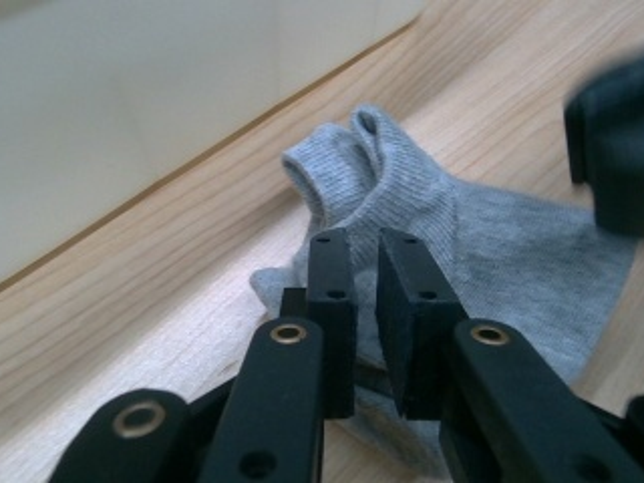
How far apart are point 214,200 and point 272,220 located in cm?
2.3

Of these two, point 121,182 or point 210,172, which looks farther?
point 210,172

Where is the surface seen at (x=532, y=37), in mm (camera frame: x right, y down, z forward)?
(104, -101, 214)

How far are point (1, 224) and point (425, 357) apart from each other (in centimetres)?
11.5

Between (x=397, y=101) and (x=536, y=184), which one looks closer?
(x=536, y=184)

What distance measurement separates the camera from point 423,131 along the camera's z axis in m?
0.17

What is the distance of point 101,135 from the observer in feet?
0.40

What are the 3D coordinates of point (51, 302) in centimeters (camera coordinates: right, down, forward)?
(-8.1, 1.8, 12.9)

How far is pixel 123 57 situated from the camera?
0.363 ft

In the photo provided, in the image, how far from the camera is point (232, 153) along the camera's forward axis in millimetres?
165

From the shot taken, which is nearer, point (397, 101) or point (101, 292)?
point (101, 292)

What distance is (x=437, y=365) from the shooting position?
70 millimetres

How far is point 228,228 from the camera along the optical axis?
146mm

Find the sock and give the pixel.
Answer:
(498, 242)

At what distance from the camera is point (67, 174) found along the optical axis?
12.0cm

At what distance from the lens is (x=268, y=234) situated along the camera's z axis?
0.476ft

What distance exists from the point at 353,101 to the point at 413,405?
141 mm

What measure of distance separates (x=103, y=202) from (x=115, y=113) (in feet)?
0.10
